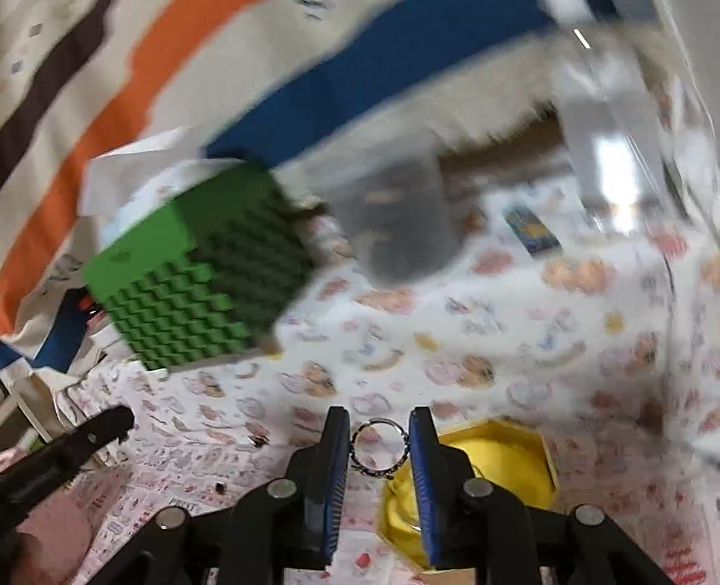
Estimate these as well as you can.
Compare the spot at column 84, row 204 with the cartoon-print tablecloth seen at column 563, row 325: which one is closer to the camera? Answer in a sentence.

Between the spot at column 84, row 204 and the cartoon-print tablecloth seen at column 563, row 325, the one more in the foreground is the cartoon-print tablecloth seen at column 563, row 325.

